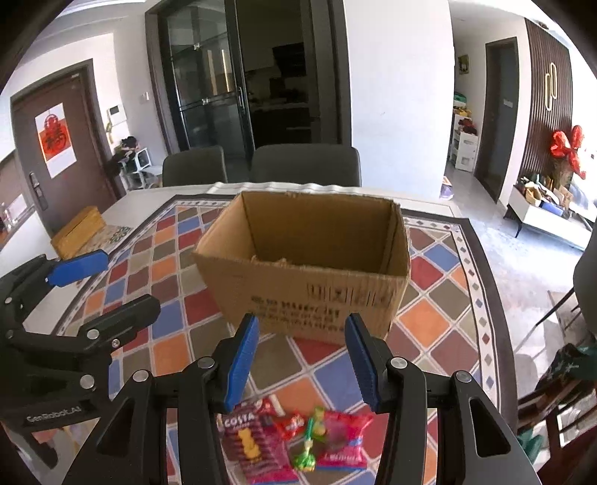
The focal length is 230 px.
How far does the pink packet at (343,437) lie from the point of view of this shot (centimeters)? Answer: roughly 18.5 centimeters
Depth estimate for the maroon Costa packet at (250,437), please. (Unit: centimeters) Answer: roughly 19.1 centimeters
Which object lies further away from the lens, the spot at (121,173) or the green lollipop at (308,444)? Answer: the spot at (121,173)
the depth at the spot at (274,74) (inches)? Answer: roughly 99.0 inches
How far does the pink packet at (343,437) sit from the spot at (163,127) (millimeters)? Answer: roughly 2188 millimeters
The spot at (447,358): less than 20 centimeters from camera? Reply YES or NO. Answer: NO
